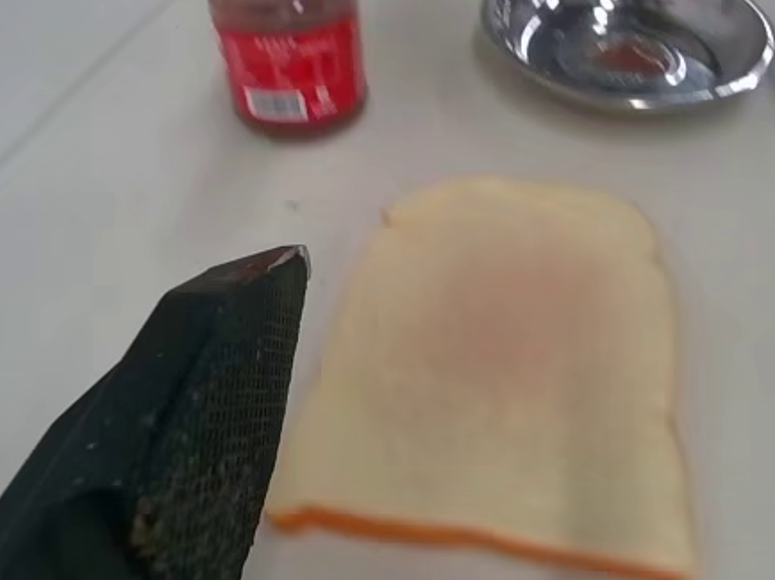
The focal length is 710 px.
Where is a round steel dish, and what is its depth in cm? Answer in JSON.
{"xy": [629, 34], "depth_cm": 35.6}
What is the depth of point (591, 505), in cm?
18.0
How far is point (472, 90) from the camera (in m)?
0.327
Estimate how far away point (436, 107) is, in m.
0.318
